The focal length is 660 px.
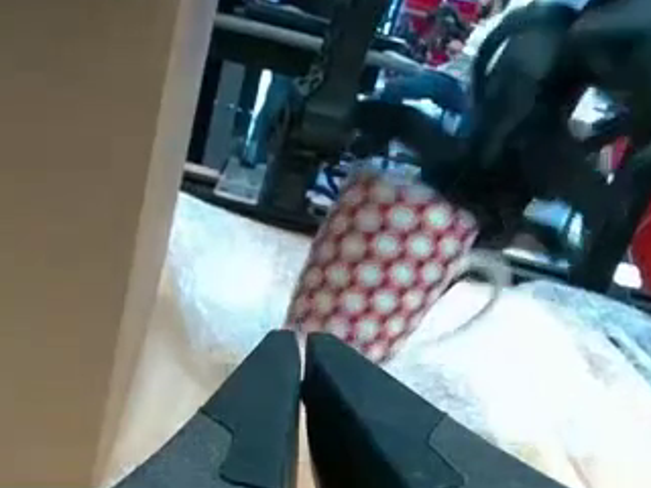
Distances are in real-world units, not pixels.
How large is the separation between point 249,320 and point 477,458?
444 millimetres

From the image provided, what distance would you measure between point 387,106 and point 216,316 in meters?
0.206

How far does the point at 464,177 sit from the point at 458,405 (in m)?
0.175

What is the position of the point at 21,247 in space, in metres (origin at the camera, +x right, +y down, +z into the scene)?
(-0.107, 0.001, 0.221)

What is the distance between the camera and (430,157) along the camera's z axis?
0.389m

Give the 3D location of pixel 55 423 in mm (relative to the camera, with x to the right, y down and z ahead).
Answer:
(-106, 71, 247)

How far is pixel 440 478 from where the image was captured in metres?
0.062

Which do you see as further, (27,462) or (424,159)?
(424,159)

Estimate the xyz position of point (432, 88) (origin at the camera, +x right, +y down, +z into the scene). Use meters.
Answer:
(0.057, -0.085, 0.370)

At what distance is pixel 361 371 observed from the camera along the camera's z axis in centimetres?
8.9

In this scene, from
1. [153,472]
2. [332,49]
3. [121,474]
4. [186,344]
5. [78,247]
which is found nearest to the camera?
[153,472]

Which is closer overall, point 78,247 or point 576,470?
point 78,247

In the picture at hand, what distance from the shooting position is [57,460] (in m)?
0.253

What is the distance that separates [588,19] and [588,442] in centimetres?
28.6

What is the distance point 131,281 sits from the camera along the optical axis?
0.232 metres

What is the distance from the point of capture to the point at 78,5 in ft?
0.649

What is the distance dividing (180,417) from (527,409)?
0.887ft

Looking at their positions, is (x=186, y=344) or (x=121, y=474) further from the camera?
(x=186, y=344)

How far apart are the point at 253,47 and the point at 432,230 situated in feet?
1.634

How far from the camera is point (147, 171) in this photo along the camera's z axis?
21.8 centimetres

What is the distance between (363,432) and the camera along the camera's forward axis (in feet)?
0.239

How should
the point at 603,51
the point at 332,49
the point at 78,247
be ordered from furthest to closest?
the point at 332,49 > the point at 603,51 > the point at 78,247

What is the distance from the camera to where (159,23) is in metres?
0.204
